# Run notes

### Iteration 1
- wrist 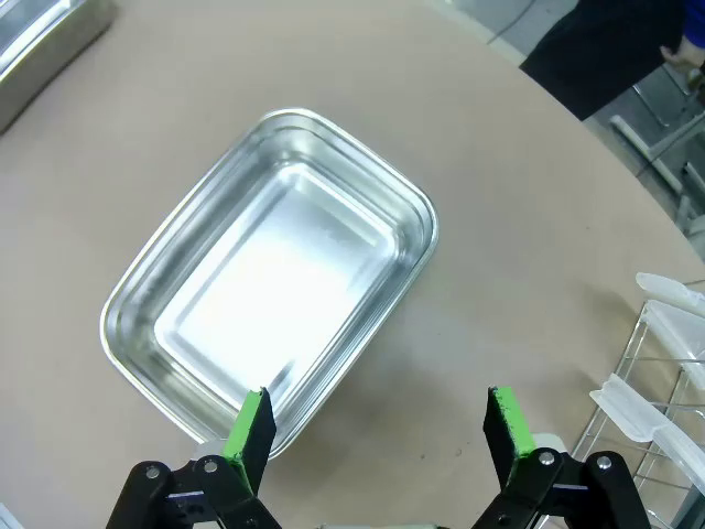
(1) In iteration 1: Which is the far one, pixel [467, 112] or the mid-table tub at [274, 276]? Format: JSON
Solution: {"value": "pixel [467, 112]"}
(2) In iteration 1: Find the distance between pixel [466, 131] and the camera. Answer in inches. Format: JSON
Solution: {"value_in": 11.6}

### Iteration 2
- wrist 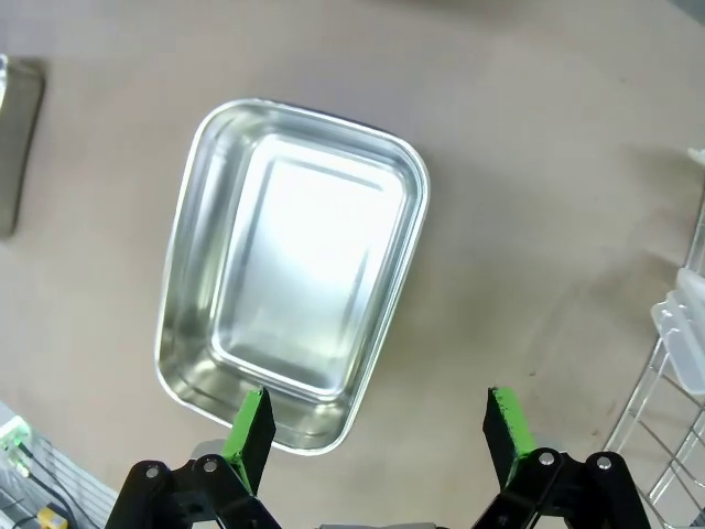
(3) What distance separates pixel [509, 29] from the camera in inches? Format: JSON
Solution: {"value_in": 8.1}
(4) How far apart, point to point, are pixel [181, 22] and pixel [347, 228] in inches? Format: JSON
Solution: {"value_in": 7.9}
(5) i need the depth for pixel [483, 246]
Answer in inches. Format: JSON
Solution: {"value_in": 9.3}
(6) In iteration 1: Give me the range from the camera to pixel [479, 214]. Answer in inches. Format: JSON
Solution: {"value_in": 11.2}
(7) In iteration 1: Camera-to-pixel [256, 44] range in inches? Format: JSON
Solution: {"value_in": 11.3}

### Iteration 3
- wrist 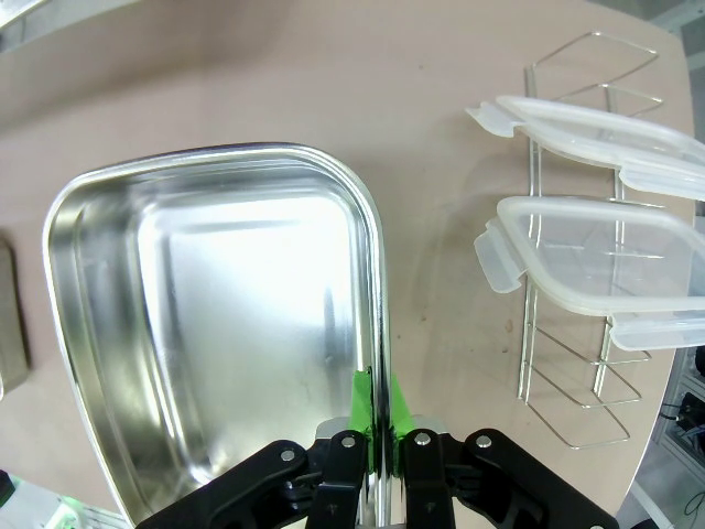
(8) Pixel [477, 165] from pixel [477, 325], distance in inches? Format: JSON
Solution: {"value_in": 5.3}

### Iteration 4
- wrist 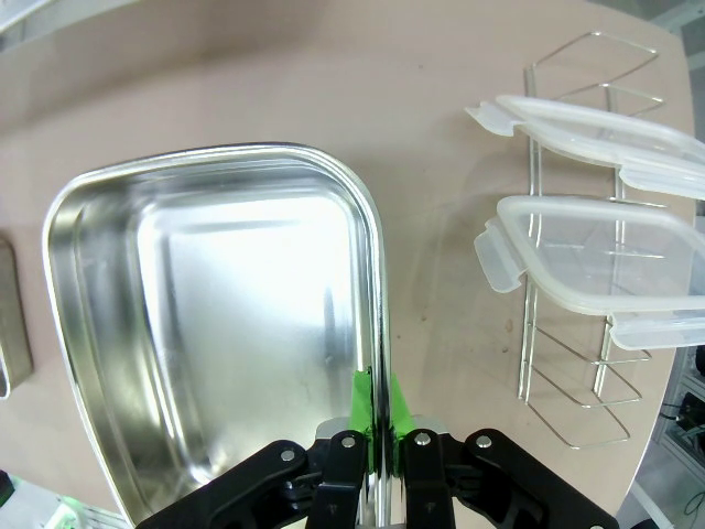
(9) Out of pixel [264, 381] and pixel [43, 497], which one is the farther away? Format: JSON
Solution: {"value": "pixel [43, 497]"}
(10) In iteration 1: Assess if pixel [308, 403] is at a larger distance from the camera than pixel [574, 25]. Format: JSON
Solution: {"value": false}
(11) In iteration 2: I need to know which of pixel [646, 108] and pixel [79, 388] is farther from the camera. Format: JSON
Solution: {"value": "pixel [79, 388]"}
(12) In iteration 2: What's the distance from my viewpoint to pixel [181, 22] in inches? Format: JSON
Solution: {"value_in": 9.3}
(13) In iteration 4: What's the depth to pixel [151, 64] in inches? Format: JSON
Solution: {"value_in": 11.6}
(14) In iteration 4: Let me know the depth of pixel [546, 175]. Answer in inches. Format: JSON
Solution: {"value_in": 12.0}
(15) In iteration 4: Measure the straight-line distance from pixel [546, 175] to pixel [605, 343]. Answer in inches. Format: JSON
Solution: {"value_in": 6.8}
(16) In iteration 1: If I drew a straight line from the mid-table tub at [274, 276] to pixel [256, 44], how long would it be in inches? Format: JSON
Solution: {"value_in": 7.7}
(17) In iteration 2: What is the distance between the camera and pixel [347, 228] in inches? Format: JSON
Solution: {"value_in": 9.6}
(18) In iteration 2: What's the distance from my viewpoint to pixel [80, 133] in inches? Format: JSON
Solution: {"value_in": 10.4}
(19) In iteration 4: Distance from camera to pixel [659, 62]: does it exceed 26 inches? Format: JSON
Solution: {"value": false}
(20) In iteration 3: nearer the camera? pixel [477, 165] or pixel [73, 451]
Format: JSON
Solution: {"value": "pixel [477, 165]"}
